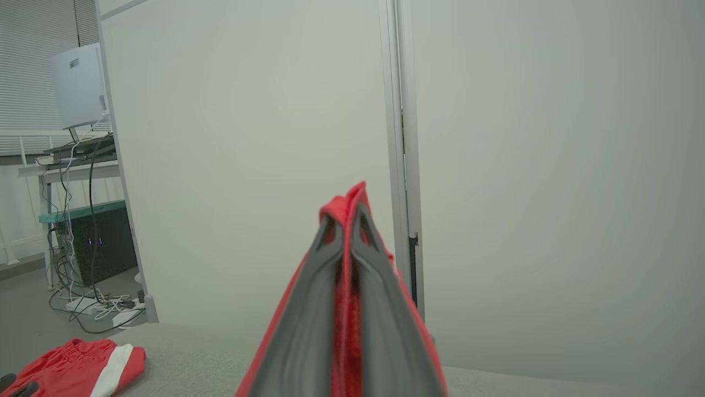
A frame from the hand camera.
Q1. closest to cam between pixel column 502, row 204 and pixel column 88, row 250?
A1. Pixel column 502, row 204.

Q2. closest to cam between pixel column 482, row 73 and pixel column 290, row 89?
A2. Pixel column 482, row 73.

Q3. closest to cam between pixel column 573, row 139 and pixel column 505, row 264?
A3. Pixel column 573, row 139.

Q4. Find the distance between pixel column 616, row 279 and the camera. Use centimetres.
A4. About 51.9 centimetres.

